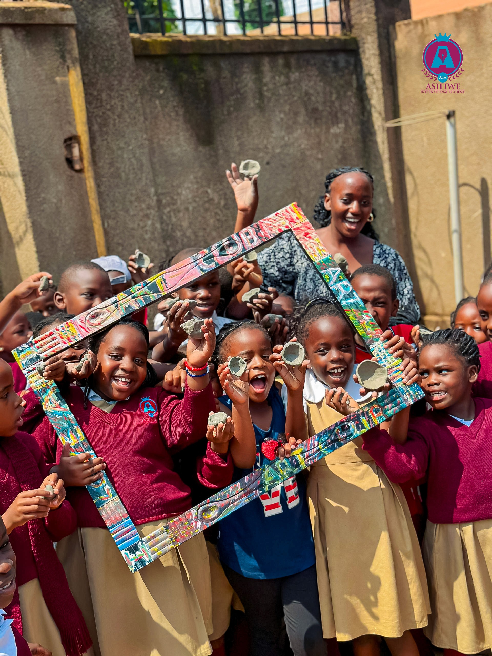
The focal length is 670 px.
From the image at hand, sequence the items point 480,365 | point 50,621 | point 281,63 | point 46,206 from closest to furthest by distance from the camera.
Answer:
1. point 50,621
2. point 480,365
3. point 46,206
4. point 281,63

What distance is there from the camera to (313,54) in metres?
6.16

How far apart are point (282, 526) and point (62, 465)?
888 millimetres

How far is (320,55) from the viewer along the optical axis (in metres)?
6.19

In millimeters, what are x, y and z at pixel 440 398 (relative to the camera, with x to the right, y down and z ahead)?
(772, 281, 2656)

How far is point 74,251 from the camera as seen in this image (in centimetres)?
477

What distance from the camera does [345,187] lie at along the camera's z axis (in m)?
3.70

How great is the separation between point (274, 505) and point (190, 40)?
13.8ft

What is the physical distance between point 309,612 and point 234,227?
3876mm

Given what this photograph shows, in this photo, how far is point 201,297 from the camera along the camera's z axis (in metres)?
3.21

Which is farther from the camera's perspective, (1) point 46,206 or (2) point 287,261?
(1) point 46,206

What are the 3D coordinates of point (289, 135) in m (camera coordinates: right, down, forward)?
(0.39, -1.75, 6.07)

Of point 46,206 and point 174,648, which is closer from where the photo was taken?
point 174,648

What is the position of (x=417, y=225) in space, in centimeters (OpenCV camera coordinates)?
(166, -99, 650)

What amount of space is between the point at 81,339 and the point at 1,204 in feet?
8.48

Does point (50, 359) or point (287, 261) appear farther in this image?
point (287, 261)

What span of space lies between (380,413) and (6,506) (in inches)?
52.7

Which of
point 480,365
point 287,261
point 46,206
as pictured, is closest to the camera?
point 480,365

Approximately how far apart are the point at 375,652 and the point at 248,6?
1415 centimetres

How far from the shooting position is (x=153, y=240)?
5.24 m

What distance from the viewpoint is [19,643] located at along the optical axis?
2.06 meters

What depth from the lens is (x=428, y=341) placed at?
108 inches

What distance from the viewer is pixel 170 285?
2.44 meters
